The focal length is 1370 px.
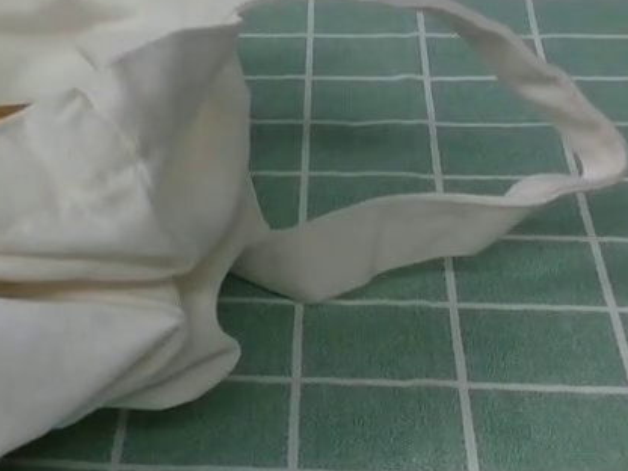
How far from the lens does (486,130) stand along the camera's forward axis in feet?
1.659

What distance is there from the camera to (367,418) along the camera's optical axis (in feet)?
1.200

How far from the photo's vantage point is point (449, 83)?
1.748ft

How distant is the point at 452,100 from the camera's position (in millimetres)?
521

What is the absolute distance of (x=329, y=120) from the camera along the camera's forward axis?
0.504 meters

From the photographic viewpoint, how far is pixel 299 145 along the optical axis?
19.10 inches

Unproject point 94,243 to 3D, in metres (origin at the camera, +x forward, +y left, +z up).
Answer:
(0.301, 0.049, -0.002)

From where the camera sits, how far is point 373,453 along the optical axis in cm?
35.5

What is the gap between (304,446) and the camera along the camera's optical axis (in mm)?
355

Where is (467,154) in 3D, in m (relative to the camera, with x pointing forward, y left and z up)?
(0.490, -0.053, 0.028)

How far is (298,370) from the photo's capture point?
14.99 inches

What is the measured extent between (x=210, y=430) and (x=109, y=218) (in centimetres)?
8.0

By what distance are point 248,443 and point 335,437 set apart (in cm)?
2.3

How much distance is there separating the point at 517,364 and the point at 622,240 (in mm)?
79

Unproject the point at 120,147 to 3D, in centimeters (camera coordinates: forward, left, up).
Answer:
(30.0, 4.3, 2.0)
